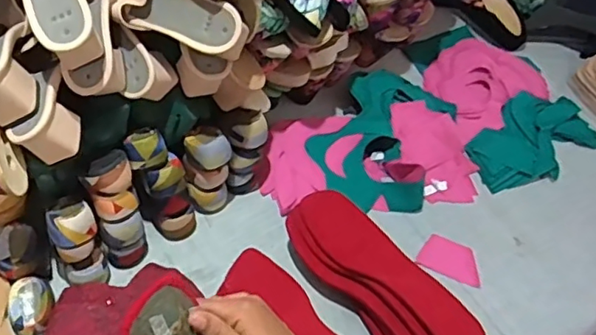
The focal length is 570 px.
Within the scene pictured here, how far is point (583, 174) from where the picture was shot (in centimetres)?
90.1

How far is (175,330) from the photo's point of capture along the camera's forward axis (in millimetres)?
460

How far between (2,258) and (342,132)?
0.511 meters

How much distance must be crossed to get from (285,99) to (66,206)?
0.377 m

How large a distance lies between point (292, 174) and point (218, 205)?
11.6 cm

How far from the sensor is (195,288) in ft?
2.237

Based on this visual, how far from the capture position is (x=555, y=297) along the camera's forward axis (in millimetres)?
780

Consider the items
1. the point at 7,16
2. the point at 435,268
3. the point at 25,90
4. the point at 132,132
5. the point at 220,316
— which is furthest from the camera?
the point at 435,268

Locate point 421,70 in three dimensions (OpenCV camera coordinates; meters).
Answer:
(0.203, -0.165, 0.983)

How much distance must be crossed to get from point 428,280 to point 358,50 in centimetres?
36.3

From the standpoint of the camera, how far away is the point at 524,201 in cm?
86.0

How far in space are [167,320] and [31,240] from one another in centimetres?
27.9

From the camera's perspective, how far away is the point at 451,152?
866 millimetres

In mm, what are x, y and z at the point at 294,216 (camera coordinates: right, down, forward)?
(-7, 59, 709)

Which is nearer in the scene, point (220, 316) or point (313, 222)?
point (220, 316)

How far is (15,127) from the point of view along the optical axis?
532 mm

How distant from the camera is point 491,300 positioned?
0.764 metres

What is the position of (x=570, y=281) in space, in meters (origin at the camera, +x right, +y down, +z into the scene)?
(0.343, 0.143, 0.804)

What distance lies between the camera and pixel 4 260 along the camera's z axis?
61.6 centimetres

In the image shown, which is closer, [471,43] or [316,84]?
[316,84]

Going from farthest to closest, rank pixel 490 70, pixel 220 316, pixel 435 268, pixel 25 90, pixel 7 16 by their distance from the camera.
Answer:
1. pixel 490 70
2. pixel 435 268
3. pixel 7 16
4. pixel 25 90
5. pixel 220 316

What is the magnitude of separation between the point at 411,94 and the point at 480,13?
0.759ft

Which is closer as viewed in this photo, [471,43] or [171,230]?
[171,230]
